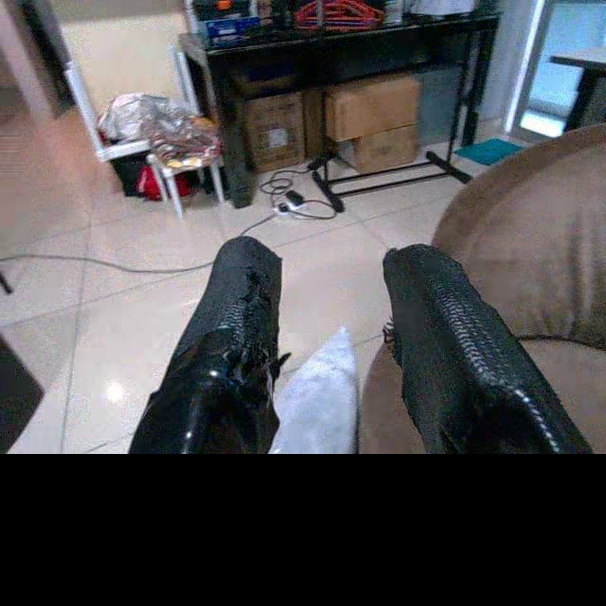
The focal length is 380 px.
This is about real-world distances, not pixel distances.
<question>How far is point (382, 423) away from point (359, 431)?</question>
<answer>43 mm</answer>
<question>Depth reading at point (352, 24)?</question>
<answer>1419 mm</answer>
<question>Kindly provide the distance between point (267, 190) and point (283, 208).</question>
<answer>253 mm</answer>
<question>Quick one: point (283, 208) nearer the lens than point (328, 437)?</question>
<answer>no</answer>
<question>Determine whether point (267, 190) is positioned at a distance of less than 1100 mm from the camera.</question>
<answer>no</answer>
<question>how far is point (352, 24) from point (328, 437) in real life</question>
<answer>1371 mm</answer>
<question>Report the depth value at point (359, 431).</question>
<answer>569 mm</answer>
